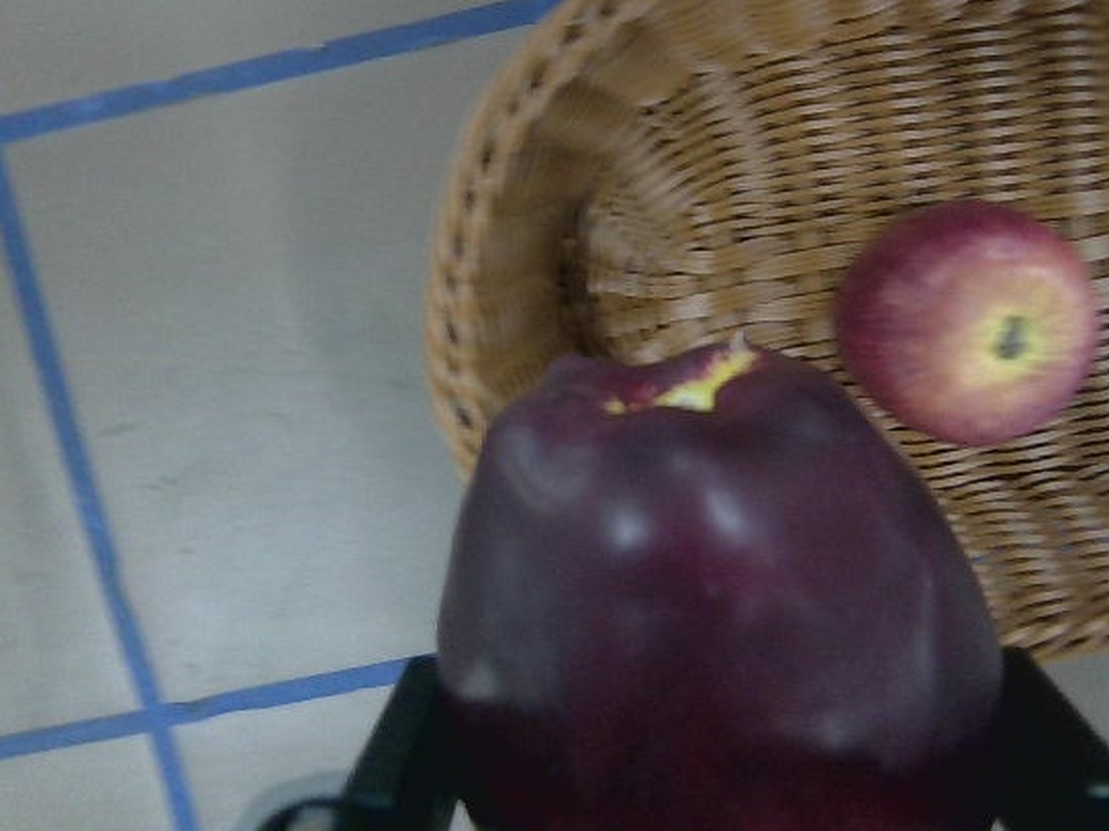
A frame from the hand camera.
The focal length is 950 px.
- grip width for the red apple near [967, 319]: 7.6 centimetres
